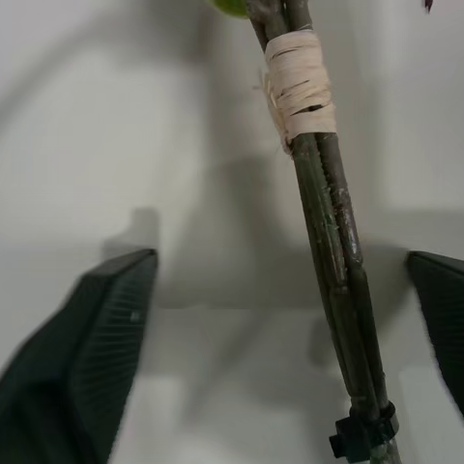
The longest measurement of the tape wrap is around 2 cm.
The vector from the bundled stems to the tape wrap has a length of 4 cm.
